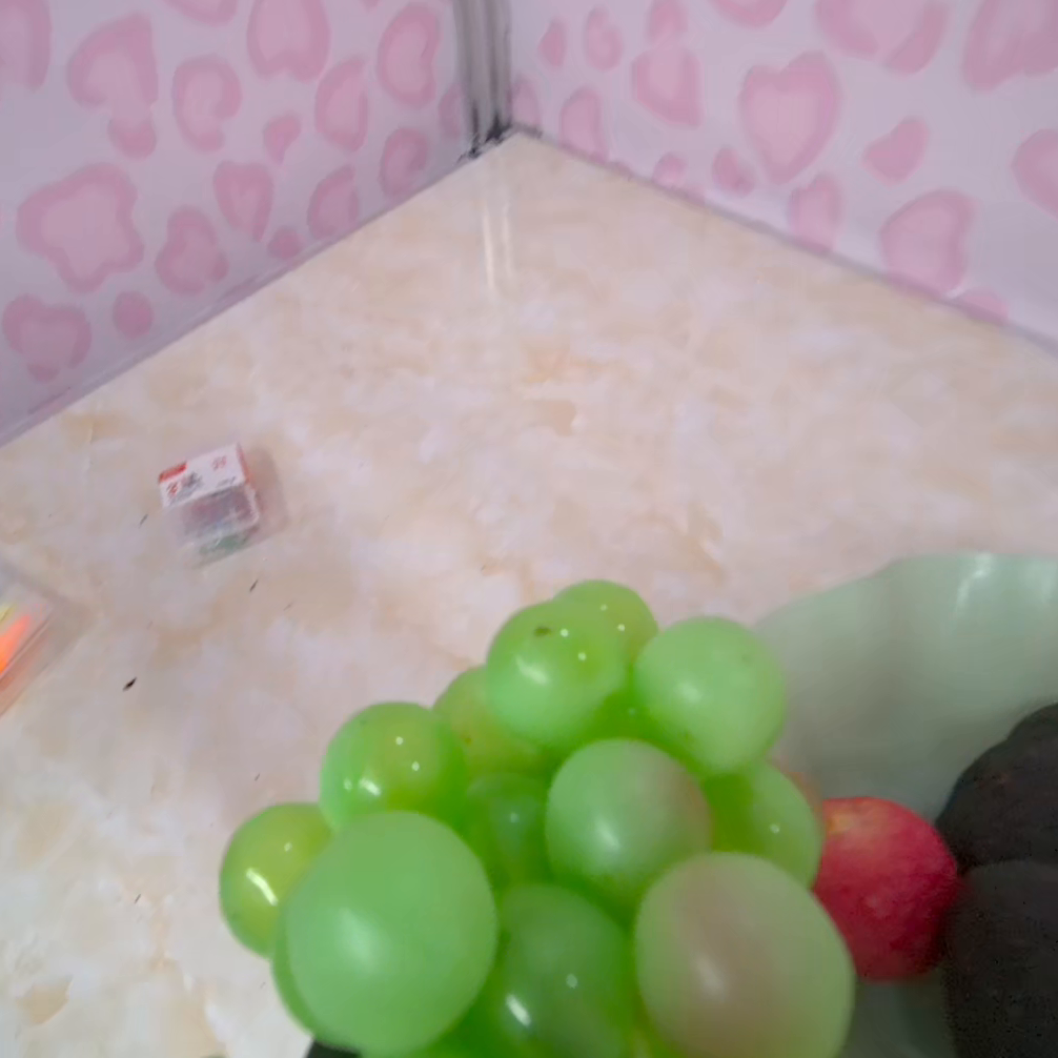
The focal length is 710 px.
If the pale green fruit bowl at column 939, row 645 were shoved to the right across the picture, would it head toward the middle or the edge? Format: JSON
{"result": "the edge"}
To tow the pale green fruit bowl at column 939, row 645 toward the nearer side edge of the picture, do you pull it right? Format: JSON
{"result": "yes"}
